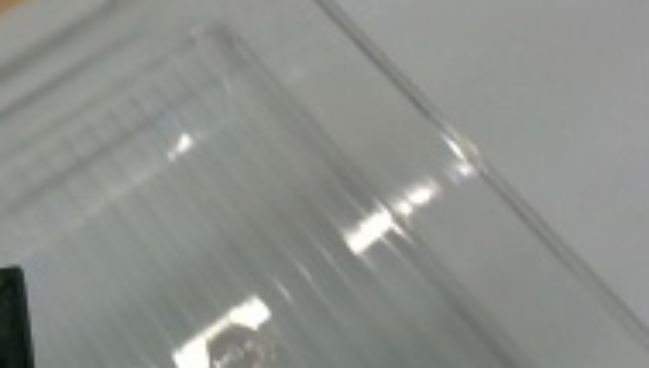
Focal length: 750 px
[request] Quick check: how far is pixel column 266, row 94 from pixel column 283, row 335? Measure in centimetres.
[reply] 10 cm.
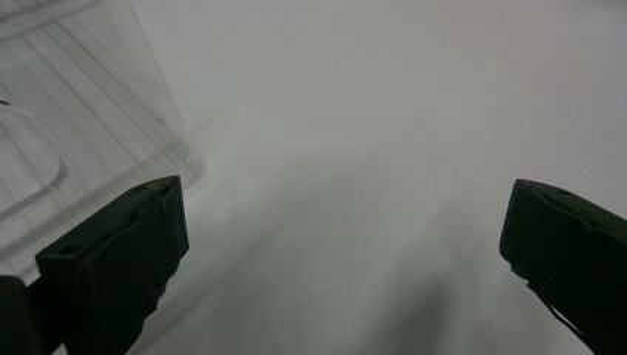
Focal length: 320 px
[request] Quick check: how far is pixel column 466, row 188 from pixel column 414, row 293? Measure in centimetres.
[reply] 5 cm.
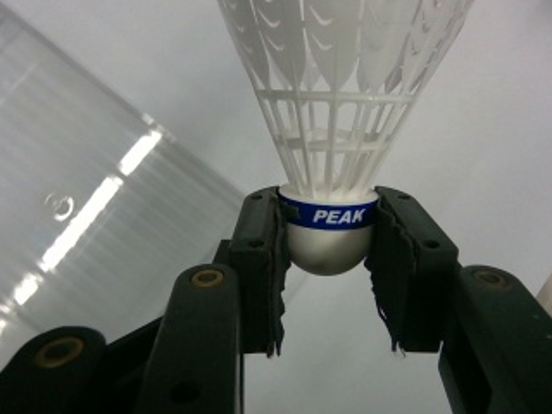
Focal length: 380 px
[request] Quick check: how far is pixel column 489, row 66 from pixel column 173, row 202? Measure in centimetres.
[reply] 26 cm.
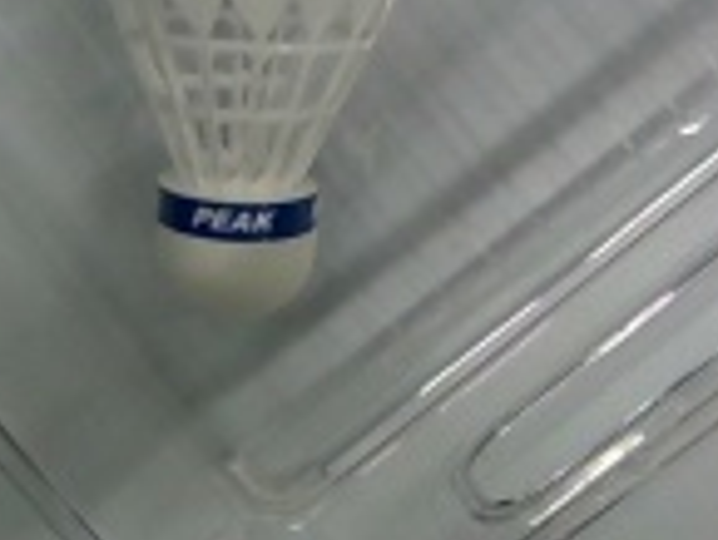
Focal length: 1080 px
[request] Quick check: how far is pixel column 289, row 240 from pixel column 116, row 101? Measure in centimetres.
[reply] 4 cm.
